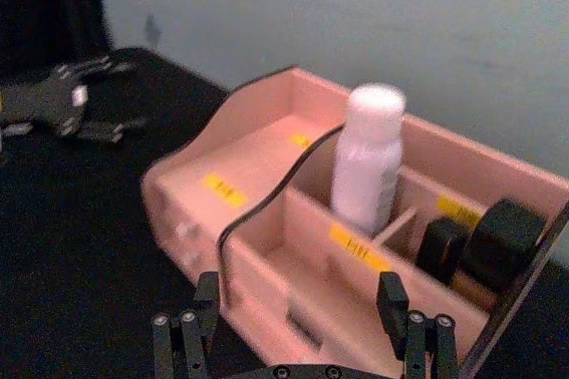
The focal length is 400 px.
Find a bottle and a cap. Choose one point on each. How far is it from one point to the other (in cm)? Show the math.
Bottle: pixel (368, 146), depth ~ 24.7 cm
Cap: pixel (375, 104), depth ~ 23.5 cm
Offset in the image plane ~ 2.5 cm
Depth offset = 24.7 - 23.5 = 1.2 cm
Total distance = sqrt(offset in the image plane**2 + depth offset**2) = sqrt(2.5**2 + 1.2**2) = 2.8 cm
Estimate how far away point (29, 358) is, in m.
0.302
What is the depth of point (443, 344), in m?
0.127
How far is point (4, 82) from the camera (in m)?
0.726
